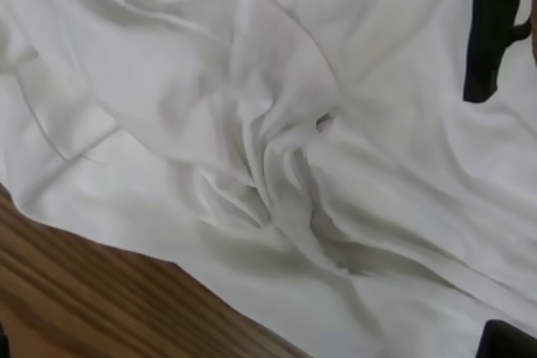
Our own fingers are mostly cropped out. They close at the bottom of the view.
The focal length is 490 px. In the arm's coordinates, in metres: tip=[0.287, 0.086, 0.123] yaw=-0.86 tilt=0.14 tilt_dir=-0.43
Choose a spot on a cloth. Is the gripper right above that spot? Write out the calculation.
Cloth: pixel (184, 60)
Spot straight below the gripper: (209, 130)
Gap right in the image ≈ -0.010 m
Gap up in the image ≈ 0.031 m
Image right, in the arm's axes = (cos(yaw), sin(yaw)) = (cos(-0.86), sin(-0.86)) = (0.652, -0.758)
Image up, in the arm's axes = (-sin(yaw), cos(yaw)) = (0.758, 0.652)
Move = gap right × image right + gap up × image up = -0.010 × (0.652, -0.758) + 0.031 × (0.758, 0.652) = (0.017, 0.028) m
New position = tip + move = (0.287, 0.086) + (0.017, 0.028) = (0.304, 0.114) m
Length of the move = √(0.017² + 0.028²) = 0.033 m
Lined up (within 0.02 m)? 0.033 ≥ 0.02, so no
